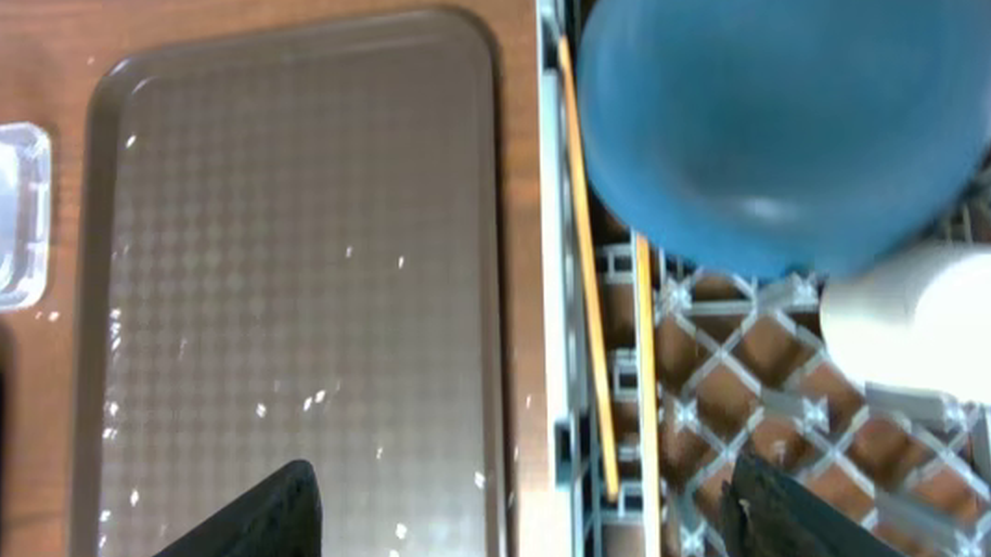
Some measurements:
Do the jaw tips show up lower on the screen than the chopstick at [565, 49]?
Yes.
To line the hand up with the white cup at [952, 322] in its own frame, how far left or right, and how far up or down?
It's 16.8 cm to the right and 3.6 cm down in the gripper's frame.
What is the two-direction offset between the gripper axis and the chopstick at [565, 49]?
In the tool frame, pointing the fingers straight at the chopstick at [565, 49] calls for a shift of 2.4 cm to the right and 5.6 cm up.
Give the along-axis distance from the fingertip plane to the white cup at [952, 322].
I'd say 13.2 cm.
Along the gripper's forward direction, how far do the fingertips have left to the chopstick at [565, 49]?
Roughly 24.1 cm ahead of the tips.
